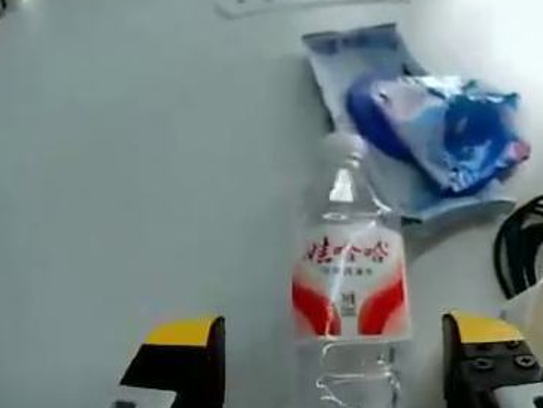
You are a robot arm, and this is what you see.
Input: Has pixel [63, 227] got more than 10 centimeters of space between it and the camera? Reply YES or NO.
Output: YES
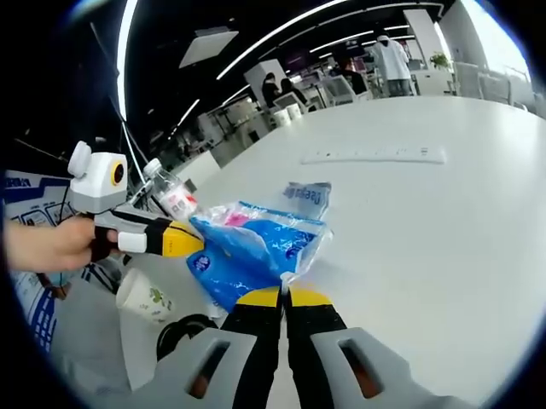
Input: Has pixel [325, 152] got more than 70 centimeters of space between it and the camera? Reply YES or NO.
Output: NO
